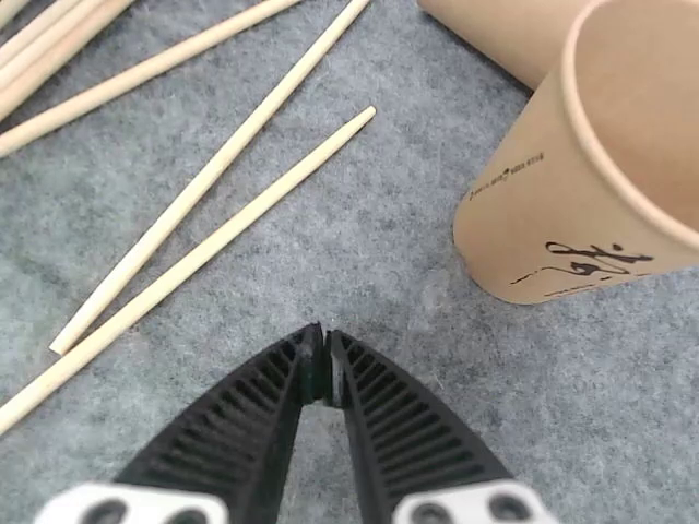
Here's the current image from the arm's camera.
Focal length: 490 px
Find the distance between point column 287, row 397 and the camera.
10.4 centimeters.
What is the depth value of point column 156, row 354?
15.0 centimeters.
Along the viewing direction, how far away is point column 561, row 475?
16.6 centimeters.
